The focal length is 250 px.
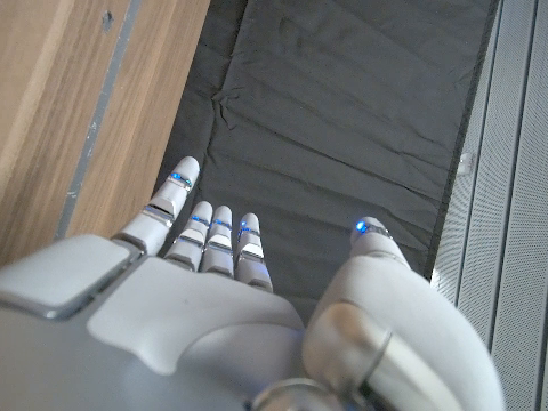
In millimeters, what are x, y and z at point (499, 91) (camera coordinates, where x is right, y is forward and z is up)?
(1373, 1600, 638)

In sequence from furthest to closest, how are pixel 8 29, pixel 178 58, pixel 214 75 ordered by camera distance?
pixel 214 75 > pixel 178 58 > pixel 8 29

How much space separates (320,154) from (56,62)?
0.619 m

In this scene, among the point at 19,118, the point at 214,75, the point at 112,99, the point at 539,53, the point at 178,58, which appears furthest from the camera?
the point at 539,53

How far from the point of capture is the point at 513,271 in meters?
1.323

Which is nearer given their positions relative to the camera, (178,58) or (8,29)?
(8,29)

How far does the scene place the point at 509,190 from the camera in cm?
141.5

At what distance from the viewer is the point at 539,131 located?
1350mm

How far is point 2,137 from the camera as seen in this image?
0.149 metres

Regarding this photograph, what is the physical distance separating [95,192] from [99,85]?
105mm

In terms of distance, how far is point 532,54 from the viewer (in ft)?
4.857

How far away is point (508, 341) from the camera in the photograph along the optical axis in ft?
4.231

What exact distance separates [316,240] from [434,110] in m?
0.556

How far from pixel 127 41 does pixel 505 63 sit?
217.3 cm

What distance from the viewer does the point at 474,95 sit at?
87.2cm

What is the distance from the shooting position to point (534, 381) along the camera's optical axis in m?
1.170

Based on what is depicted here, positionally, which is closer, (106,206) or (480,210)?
(106,206)

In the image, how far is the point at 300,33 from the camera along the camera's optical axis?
2.323ft

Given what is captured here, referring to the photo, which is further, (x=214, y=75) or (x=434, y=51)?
(x=434, y=51)

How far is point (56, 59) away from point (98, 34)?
0.179ft

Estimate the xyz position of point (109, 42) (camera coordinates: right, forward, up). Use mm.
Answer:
(-151, 230, 137)

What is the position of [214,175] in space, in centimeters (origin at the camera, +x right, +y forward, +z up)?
(-14.7, 61.5, 6.8)

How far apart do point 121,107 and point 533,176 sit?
1.819 metres
